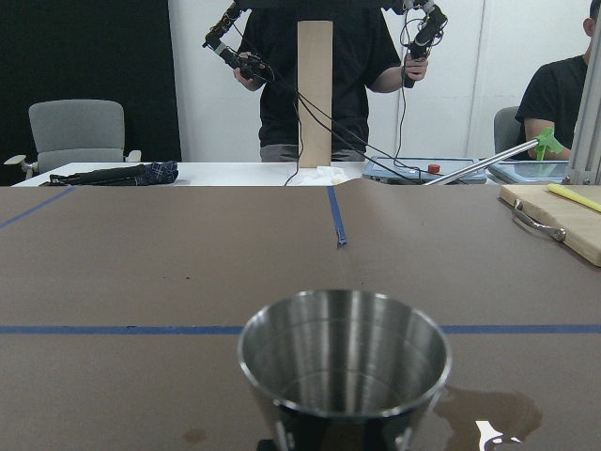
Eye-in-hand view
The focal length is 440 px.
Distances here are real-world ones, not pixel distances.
- Could you work out the distance between the point at (51, 403) and the point at (301, 136)?
- Measured point to point, the point at (51, 403) and the point at (301, 136) are 1.07 metres apart.
- Estimate how far from the lens the point at (51, 403) is.
- In this image, the depth of the point at (51, 403) is roughly 0.25 metres.
- Depth-wise, the point at (301, 136) or the point at (27, 217): which comes first?
- Measured from the camera, the closer of the point at (301, 136) and the point at (27, 217) is the point at (27, 217).
